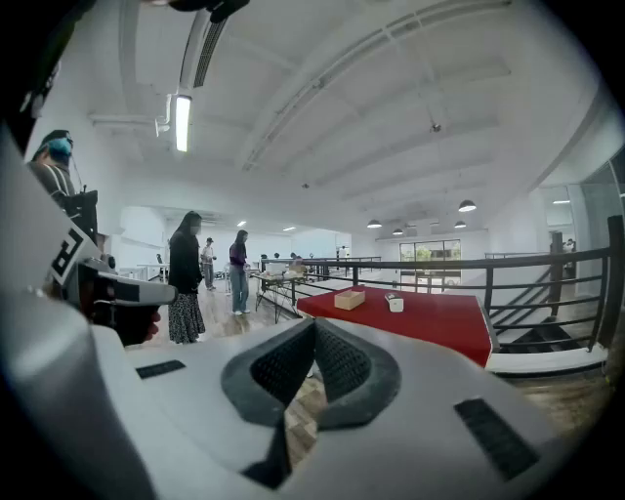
Distance of point (362, 306) from the lens (m)? -> 0.94 meters
Who is nearer to the camera, point (279, 163) or point (330, 189)? -> point (279, 163)
Which lies at a shorter distance from the camera: point (326, 141) or point (278, 229)? -> point (326, 141)
Looking at this photo, is point (261, 115) farther from the camera than point (288, 178)? -> no
Please compute the straight-line distance between point (261, 115) and point (279, 163). Measure in m. -> 1.82 meters
